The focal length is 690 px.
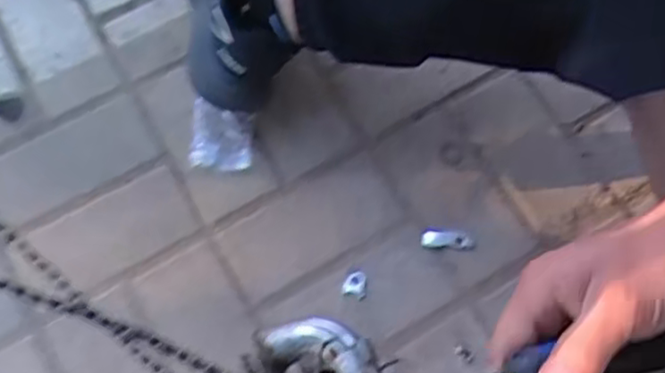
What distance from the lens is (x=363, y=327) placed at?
703 millimetres

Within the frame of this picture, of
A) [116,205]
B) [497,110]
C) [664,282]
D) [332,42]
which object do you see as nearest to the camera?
[664,282]

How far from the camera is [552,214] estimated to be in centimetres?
74.5

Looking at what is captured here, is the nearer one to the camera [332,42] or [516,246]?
[332,42]

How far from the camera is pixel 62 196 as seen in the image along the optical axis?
31.07 inches

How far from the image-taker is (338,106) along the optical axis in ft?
2.71

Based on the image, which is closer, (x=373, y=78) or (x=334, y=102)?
(x=373, y=78)

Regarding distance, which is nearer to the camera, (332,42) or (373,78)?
(332,42)

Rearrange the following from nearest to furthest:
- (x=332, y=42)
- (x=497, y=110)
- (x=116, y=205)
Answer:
(x=332, y=42), (x=116, y=205), (x=497, y=110)

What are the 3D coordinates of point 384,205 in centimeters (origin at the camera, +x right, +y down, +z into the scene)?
(5.6, 2.0, 73.7)

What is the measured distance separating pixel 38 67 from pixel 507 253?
56.0 centimetres

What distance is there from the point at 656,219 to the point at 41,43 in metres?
0.69

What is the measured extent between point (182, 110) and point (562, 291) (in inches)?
19.81

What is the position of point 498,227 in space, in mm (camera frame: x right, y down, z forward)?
(176, 43, 739)

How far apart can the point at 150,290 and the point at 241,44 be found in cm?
26.0

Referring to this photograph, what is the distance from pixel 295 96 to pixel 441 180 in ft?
0.60

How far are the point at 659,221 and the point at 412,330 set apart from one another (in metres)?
0.38

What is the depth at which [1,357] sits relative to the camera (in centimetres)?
68.0

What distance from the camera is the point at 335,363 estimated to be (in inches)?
13.73

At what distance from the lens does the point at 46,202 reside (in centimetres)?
78.9

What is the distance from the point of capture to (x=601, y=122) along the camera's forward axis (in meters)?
0.79

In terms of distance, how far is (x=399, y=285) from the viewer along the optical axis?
0.71m

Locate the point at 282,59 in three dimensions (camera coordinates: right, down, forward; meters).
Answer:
(-0.050, -0.128, 0.699)
